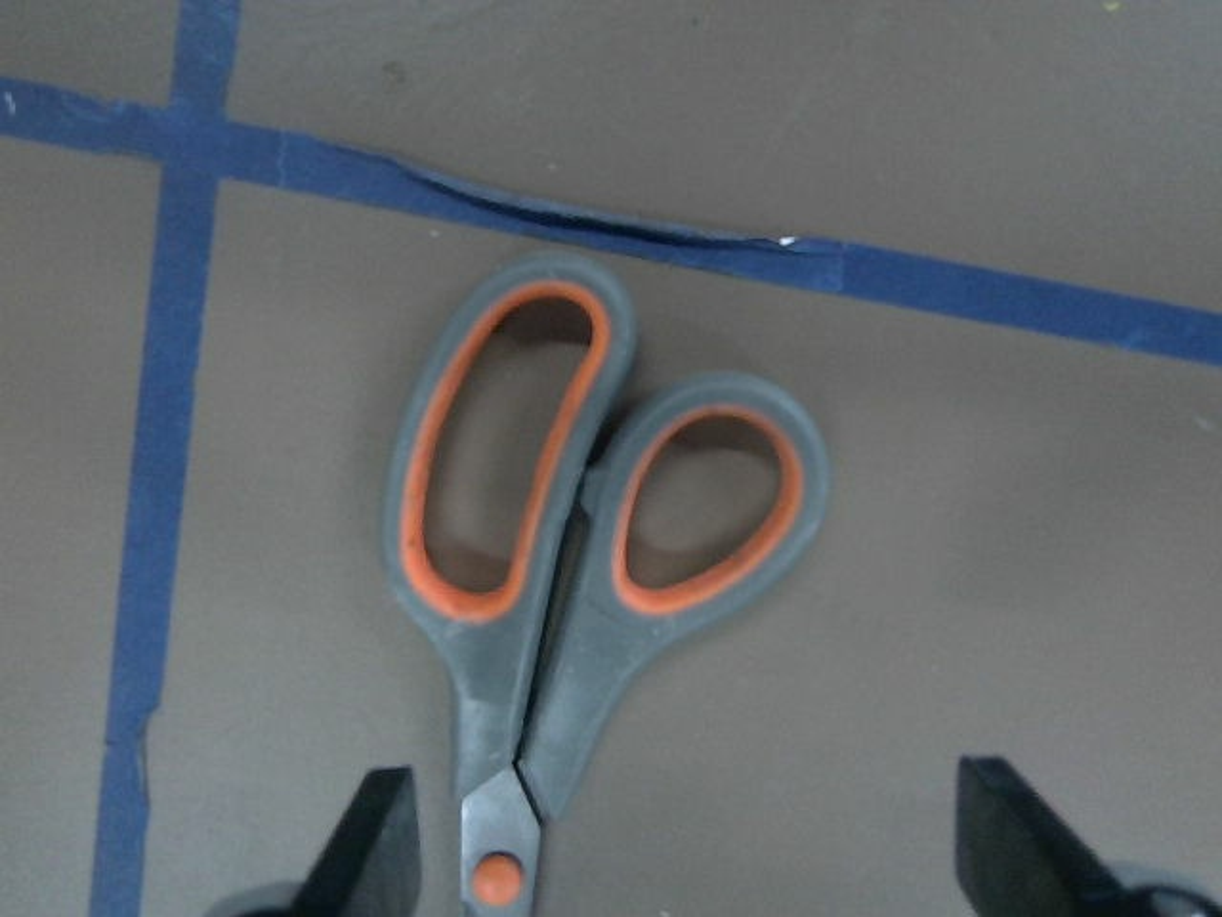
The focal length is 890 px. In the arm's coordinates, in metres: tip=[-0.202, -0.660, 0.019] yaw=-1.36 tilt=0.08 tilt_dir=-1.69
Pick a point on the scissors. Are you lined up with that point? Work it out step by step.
Scissors: pixel (527, 725)
Spot straight below the gripper: (667, 735)
Offset right in the image ≈ -0.028 m
Offset up in the image ≈ 0.006 m
Image right, in the arm's axes = (cos(yaw), sin(yaw)) = (cos(-1.36), sin(-1.36)) = (0.209, -0.978)
Image up, in the arm's axes = (-sin(yaw), cos(yaw)) = (0.978, 0.209)
Move = offset right × image right + offset up × image up = -0.028 × (0.209, -0.978) + 0.006 × (0.978, 0.209) = (0.000, 0.029) m
Target = tip + move = (-0.202, -0.660) + (0.000, 0.029) = (-0.202, -0.631) m
Distance to move = √(0.000² + 0.029²) = 0.029 m
Lined up (within 0.02 m)? 0.029 ≥ 0.02, so no
